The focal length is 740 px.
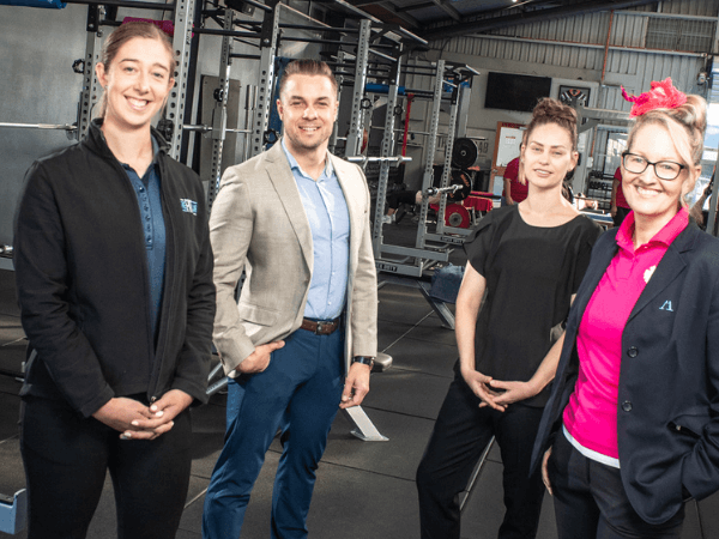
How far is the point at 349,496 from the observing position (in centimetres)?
301

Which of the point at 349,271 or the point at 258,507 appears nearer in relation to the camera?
the point at 349,271

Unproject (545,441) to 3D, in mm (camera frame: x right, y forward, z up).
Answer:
(410, 1614, -378)

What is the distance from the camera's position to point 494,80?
16.5 metres

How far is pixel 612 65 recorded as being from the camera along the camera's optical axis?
16.1m

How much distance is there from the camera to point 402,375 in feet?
15.9

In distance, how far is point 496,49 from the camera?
16.7m

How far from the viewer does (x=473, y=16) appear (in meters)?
16.5

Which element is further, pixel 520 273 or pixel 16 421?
pixel 16 421

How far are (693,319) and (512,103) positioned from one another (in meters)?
15.9

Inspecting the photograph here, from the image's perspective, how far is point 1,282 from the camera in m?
6.32

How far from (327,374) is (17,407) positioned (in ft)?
7.58

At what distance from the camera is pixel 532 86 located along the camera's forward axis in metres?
16.2

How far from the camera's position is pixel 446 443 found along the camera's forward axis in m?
1.93

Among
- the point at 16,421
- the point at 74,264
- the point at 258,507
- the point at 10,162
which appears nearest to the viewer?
the point at 74,264

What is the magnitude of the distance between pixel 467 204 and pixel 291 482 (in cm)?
982

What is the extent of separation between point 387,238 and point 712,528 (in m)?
8.60

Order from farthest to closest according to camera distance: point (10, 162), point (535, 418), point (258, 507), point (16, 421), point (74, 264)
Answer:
point (10, 162)
point (16, 421)
point (258, 507)
point (535, 418)
point (74, 264)

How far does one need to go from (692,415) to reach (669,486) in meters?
0.14

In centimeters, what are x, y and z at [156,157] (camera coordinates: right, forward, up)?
(-42, 153, 23)

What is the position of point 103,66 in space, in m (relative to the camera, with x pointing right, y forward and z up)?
(-0.51, 1.49, 0.41)

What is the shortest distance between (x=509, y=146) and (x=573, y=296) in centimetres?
1520

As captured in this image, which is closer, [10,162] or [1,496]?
[1,496]
